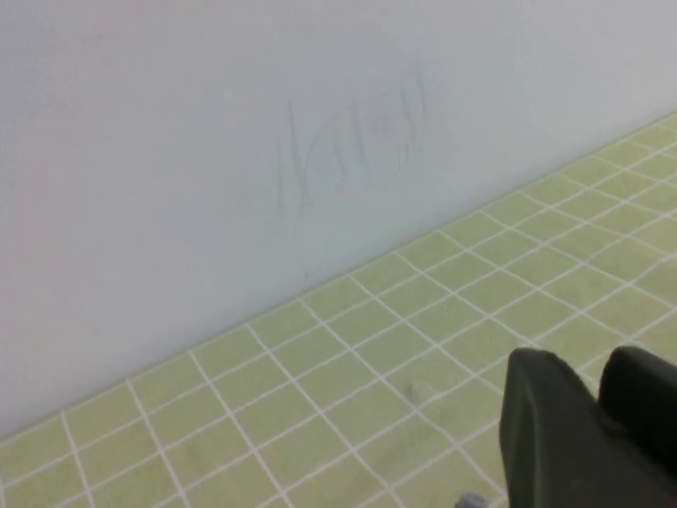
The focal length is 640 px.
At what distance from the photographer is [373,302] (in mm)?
499

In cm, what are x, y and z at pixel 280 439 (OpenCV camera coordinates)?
(-3.2, 11.0, 40.0)

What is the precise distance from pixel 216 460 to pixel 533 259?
283 millimetres

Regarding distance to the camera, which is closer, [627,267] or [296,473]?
[296,473]

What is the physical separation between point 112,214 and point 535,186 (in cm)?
37.7

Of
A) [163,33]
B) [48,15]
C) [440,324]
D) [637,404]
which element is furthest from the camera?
[440,324]

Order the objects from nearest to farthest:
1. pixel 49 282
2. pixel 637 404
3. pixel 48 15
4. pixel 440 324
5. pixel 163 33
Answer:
pixel 637 404 → pixel 48 15 → pixel 163 33 → pixel 49 282 → pixel 440 324

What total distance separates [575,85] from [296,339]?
356mm

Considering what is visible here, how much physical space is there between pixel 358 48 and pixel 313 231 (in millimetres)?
144

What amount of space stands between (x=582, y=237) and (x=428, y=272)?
126 mm

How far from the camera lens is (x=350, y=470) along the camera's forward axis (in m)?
0.371

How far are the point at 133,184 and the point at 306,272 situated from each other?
16.3 centimetres

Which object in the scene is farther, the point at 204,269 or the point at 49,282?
the point at 204,269

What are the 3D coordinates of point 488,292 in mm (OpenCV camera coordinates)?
(117, 23, 483)

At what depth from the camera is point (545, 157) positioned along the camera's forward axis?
61.8cm

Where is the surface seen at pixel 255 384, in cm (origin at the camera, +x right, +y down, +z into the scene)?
(-5.3, 8.5, 44.6)

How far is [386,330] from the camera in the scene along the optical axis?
1.532ft

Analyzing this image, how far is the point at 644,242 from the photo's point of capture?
1.631 ft

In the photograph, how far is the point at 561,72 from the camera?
581 mm

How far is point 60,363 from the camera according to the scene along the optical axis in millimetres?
458

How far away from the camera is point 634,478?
0.233ft

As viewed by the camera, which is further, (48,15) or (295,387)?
(295,387)

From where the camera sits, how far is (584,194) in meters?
0.572
